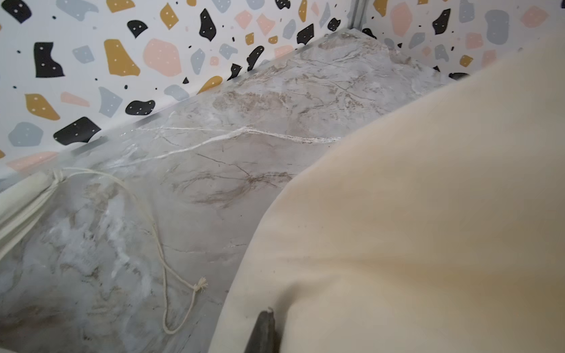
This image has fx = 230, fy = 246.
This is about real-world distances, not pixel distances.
* **Euclidean distance pixel (152, 81) to pixel (166, 227):** 248 mm
* **pixel (424, 22)-pixel (152, 81) closer to camera:** pixel (152, 81)
* **depth of pixel (71, 145):** 356 mm
* **pixel (193, 86) camera depth:** 443 mm
